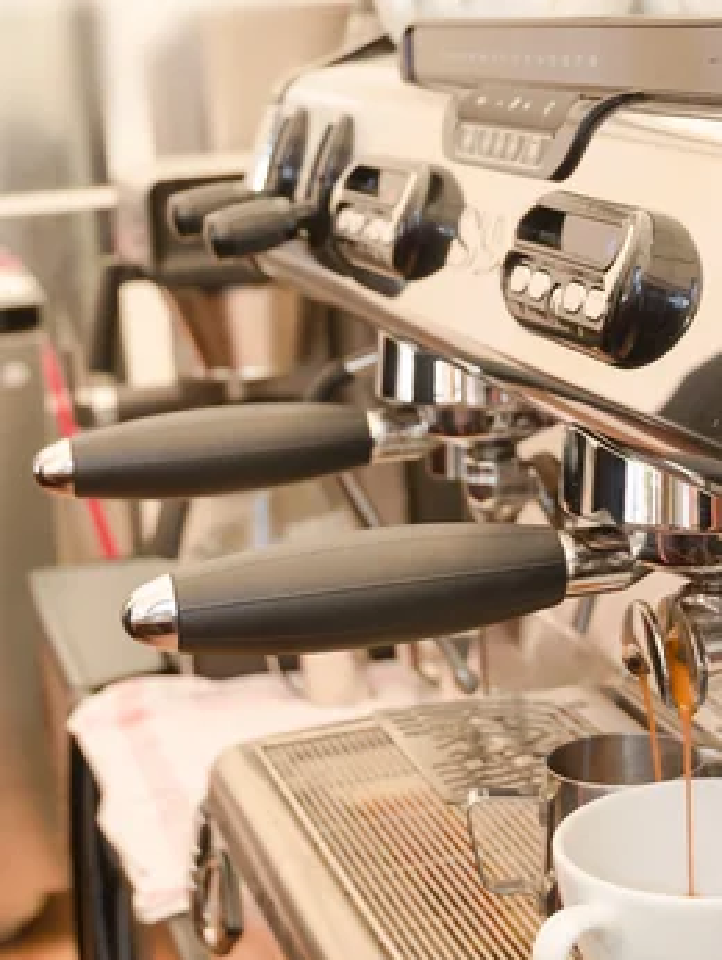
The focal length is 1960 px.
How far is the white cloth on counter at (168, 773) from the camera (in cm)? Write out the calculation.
Opposite edges: (78, 706), (385, 704)
Actual size ~ 21.9 cm
Size in pixels = sqrt((385 - 78)**2 + (706 - 704)**2) = 307 px
Distance = focal length * actual size / size in pixels = 1960 * 21.9 / 307 = 139.8 cm
